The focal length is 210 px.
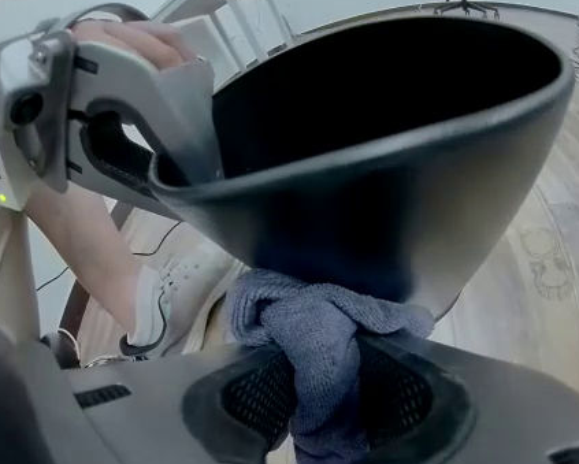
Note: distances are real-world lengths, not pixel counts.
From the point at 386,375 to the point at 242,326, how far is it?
6.4 cm

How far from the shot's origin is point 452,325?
0.180 metres

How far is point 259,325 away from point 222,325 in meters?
0.305

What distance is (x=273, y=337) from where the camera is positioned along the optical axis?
82mm

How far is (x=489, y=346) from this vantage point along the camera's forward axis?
14.5 centimetres

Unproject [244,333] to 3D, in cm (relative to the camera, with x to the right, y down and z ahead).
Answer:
(-2.0, 4.3, 8.5)

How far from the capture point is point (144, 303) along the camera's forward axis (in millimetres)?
271

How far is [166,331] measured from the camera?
279mm

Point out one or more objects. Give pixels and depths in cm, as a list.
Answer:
- blue-grey cloth (315, 346): 7.6 cm

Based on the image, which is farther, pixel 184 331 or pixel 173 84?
pixel 184 331

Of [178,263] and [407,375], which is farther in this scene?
[178,263]

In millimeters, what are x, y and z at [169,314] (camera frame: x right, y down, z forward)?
(-178, 118, 281)

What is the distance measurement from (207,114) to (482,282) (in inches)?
12.51

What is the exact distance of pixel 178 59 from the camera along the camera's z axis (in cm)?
8.3

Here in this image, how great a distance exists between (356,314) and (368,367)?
28 mm

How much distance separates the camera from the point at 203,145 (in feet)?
0.341

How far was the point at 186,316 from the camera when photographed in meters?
0.307

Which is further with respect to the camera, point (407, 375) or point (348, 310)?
point (348, 310)
